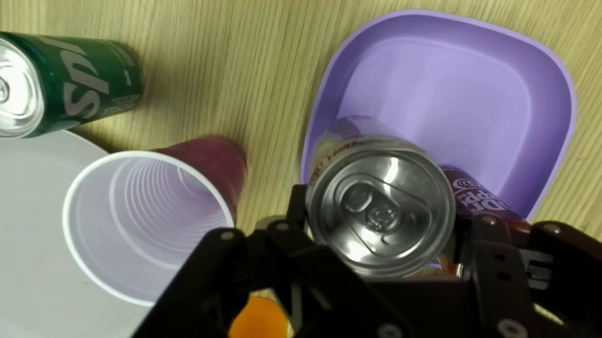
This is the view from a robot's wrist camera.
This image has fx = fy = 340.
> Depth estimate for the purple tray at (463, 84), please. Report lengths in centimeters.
I'd say 27.0 cm.
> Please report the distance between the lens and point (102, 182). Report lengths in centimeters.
19.3 cm from the camera.
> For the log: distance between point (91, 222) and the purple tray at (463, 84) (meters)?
0.273 m
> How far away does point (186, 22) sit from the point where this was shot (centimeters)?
Estimated at 26.6 cm.
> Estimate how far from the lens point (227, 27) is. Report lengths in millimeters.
About 266 mm from the camera.
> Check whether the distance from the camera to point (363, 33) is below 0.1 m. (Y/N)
N.
